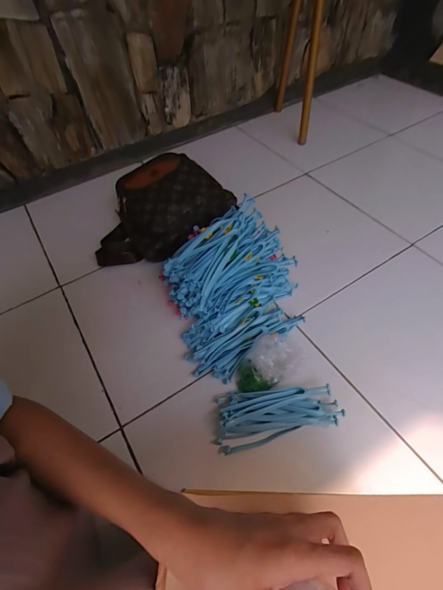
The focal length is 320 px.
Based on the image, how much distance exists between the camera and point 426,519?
0.907ft

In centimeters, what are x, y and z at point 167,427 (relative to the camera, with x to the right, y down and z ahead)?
(-9.7, 23.8, 56.9)

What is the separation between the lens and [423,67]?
1190 mm

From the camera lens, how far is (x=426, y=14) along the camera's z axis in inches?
44.25

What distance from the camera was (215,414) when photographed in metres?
0.57

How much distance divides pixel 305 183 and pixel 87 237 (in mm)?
701

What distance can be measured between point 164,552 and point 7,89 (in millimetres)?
993

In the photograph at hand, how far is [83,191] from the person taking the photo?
38.25 inches

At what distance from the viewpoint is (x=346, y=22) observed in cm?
110.2

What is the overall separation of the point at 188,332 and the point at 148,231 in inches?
9.84

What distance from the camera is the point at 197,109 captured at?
1.07m

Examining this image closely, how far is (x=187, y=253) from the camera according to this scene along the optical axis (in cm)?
60.9

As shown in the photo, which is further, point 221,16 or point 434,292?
point 221,16

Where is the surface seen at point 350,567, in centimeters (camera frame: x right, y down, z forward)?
(8.2, 17.5, 20.2)

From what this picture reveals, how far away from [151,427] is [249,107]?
1088 millimetres

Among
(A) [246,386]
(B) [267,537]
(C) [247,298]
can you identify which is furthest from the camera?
(C) [247,298]

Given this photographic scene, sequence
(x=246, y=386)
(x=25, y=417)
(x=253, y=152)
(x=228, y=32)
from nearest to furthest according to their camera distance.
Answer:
1. (x=25, y=417)
2. (x=246, y=386)
3. (x=228, y=32)
4. (x=253, y=152)

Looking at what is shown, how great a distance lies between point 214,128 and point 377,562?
1.17m

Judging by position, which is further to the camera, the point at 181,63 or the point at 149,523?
the point at 181,63

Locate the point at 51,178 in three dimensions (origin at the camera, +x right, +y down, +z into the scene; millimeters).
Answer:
(-492, -338, 919)

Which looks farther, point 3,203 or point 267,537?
point 3,203

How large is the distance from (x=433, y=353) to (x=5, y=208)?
1.12 meters

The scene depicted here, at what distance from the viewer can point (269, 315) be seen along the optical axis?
0.65 meters
